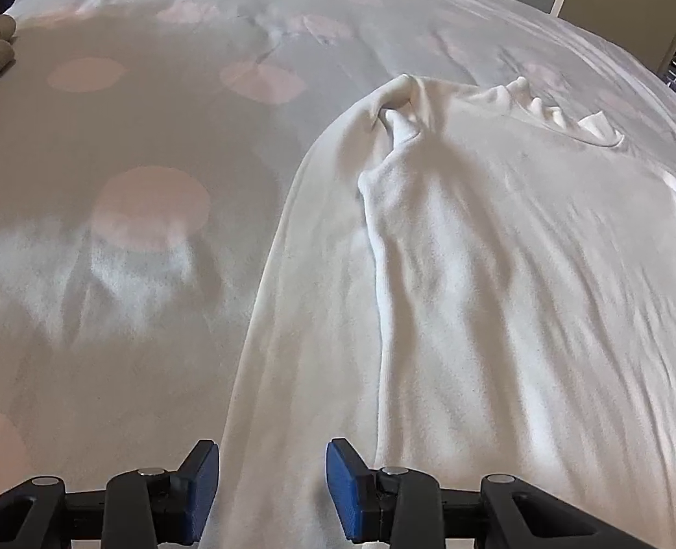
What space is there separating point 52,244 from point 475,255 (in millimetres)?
248

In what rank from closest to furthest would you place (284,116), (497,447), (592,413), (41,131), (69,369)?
(69,369)
(497,447)
(592,413)
(41,131)
(284,116)

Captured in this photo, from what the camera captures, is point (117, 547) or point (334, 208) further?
point (334, 208)

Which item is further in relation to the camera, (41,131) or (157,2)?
(157,2)

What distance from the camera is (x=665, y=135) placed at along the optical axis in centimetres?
62.0

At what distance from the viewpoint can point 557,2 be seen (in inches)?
60.96

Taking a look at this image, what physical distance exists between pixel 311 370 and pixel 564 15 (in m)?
1.964

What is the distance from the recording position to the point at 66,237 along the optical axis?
239 mm

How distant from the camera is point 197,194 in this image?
11.06 inches

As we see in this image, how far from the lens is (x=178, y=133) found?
31.7 cm

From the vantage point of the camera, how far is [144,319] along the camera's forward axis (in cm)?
21.9

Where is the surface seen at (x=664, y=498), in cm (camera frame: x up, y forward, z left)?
(-12.1, 21.5, -20.0)

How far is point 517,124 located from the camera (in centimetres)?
43.6

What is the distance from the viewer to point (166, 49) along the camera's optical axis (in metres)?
0.403

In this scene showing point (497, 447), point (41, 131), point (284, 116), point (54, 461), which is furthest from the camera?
point (284, 116)

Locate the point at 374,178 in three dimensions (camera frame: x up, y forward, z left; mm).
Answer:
(60, 298, -23)

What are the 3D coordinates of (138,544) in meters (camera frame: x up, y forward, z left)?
(-0.043, 0.064, 0.031)

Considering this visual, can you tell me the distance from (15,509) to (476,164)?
1.233 ft

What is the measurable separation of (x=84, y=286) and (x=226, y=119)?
0.572 feet

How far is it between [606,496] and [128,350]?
0.843 ft

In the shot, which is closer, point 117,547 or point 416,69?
point 117,547

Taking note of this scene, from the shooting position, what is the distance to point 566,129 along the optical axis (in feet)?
1.515

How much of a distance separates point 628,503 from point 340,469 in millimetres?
195
